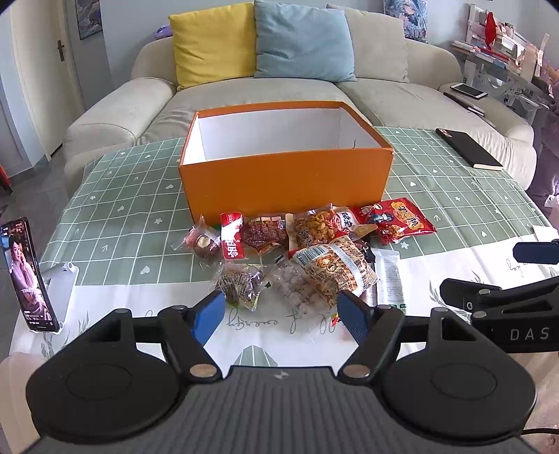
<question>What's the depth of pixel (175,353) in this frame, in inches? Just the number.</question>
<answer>2.6</answer>
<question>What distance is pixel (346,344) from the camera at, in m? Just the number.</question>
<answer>0.262</answer>
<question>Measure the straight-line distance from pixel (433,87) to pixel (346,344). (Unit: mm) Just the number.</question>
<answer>1589</answer>
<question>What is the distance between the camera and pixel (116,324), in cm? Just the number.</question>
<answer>7.8</answer>
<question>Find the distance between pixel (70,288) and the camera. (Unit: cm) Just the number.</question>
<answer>29.0</answer>
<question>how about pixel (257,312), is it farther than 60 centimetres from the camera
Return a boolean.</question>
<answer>false</answer>
